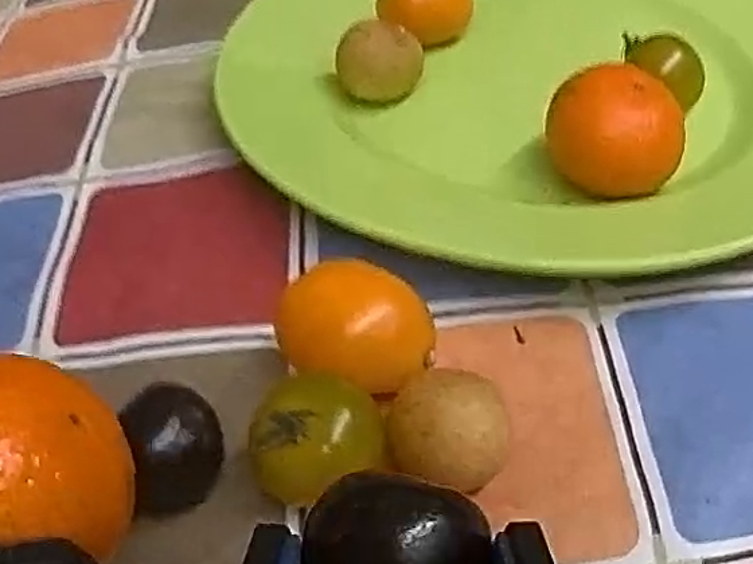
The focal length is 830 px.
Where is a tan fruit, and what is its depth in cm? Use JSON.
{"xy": [452, 427], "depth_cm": 16.8}
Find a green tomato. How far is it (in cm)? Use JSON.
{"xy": [318, 437], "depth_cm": 16.5}
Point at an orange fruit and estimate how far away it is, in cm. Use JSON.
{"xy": [354, 326], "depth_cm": 18.1}
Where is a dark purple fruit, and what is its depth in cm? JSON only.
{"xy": [398, 557], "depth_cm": 11.6}
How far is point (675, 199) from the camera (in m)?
0.220
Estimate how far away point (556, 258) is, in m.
0.198
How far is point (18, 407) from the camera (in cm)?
11.9
